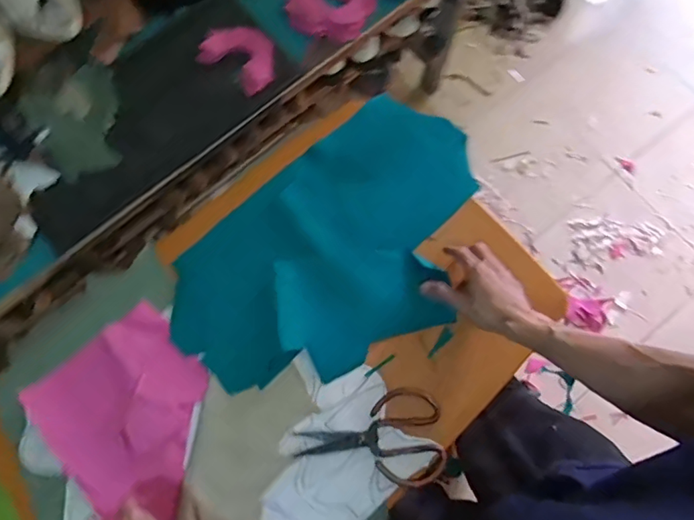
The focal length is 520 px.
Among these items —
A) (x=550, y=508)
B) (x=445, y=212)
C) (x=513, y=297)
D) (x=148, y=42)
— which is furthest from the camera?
(x=148, y=42)

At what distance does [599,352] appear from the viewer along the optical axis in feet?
1.704

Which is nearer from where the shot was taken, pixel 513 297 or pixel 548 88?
pixel 513 297

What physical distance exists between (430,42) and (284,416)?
3.704 ft

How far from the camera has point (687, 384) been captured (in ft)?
1.485

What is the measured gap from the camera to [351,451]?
676mm

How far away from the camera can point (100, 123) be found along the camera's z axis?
2.901ft

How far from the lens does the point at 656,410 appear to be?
47.8 cm

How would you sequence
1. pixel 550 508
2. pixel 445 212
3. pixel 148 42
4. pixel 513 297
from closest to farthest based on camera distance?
pixel 550 508 → pixel 513 297 → pixel 445 212 → pixel 148 42

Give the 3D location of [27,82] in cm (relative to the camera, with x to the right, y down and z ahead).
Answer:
(-52.6, -29.1, 85.0)

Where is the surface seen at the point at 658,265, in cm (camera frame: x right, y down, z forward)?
(89.0, 1.5, 149.1)

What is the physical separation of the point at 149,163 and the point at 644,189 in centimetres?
140.7

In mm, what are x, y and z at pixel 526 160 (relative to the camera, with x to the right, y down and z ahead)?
(545, -303, 1586)

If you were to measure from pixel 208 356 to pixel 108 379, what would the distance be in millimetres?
136

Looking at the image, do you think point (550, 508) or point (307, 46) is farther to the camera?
point (307, 46)

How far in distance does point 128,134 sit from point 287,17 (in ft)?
1.738

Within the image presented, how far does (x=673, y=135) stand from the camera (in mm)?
1573

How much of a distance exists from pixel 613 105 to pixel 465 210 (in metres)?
1.097

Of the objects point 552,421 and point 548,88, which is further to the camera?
point 548,88

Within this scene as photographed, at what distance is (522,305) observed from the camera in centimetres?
62.2

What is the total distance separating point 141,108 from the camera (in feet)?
4.033

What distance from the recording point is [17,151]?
871 millimetres

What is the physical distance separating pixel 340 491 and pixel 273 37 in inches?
32.41
